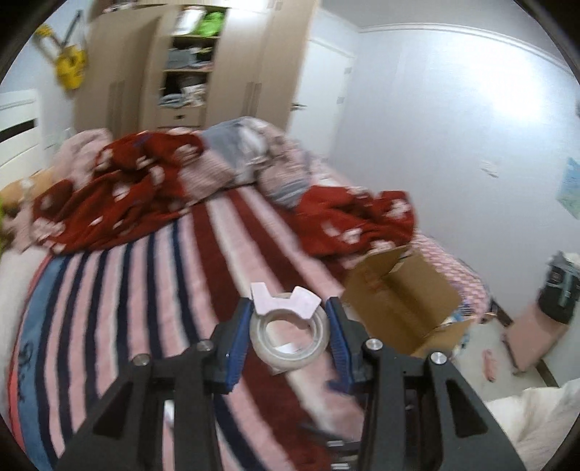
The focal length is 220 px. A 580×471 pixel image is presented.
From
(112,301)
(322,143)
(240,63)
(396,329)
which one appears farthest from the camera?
(322,143)

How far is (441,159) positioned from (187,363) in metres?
2.40

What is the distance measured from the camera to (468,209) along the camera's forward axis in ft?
5.07

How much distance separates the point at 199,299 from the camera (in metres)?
0.41

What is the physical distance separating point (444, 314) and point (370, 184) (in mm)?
2538

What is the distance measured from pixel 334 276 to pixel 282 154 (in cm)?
61.9

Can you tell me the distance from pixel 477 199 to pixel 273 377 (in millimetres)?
2154

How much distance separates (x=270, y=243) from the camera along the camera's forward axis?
0.62m

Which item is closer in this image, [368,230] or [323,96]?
[368,230]

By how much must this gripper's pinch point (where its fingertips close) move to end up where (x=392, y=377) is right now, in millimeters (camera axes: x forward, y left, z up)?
(-71, -35, -10)

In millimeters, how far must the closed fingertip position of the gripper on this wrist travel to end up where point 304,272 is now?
408

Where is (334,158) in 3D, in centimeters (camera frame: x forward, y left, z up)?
(305.7, -65.6, 128.7)

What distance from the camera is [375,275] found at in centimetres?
37.9

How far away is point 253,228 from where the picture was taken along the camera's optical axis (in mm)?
675

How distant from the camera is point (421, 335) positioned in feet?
0.71

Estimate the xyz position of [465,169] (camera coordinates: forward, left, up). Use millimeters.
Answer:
(1481, -1630, 703)

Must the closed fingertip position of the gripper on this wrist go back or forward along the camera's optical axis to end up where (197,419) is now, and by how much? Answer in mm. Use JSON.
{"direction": "back", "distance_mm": 85}

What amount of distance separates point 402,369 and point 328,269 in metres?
0.50

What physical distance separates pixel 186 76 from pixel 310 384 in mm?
2306

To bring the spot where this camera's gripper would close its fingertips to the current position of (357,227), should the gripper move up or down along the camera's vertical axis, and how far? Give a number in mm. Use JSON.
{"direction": "up", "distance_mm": 87}

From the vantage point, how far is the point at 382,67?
6.266ft

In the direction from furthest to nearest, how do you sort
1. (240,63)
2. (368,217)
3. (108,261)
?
(240,63) > (368,217) > (108,261)

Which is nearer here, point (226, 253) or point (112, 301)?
point (112, 301)

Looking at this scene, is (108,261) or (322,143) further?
(322,143)

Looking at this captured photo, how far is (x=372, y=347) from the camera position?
0.08 m

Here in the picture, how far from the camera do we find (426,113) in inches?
65.78

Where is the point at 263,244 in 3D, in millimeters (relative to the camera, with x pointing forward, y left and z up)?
(607, 71, 2)
